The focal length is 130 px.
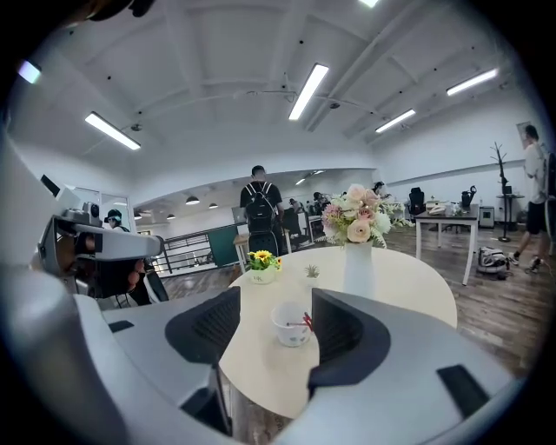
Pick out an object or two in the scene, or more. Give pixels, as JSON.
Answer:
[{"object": "stick", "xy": [303, 322]}]

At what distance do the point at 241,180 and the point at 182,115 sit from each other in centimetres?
207.3

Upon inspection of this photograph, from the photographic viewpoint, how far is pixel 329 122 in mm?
3004

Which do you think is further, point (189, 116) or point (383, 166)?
point (383, 166)

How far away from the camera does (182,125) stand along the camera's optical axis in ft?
7.483

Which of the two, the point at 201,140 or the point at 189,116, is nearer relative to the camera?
the point at 189,116

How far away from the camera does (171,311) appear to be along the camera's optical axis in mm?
49

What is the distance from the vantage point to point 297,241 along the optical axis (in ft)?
9.710

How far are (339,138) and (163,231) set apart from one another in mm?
6715

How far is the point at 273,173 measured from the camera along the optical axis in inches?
123.23

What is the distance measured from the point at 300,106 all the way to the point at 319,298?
2602mm

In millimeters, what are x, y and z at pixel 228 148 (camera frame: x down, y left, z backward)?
(-1827, 1150, -2809)

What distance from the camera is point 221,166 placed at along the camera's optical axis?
110.93 inches

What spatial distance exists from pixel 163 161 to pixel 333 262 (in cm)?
398.3

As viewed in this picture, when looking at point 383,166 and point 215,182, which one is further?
point 383,166

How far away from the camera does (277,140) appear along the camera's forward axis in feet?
10.083

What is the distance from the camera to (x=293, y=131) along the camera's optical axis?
3.148 meters

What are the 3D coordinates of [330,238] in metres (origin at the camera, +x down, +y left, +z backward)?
(0.034, -0.125, -0.289)
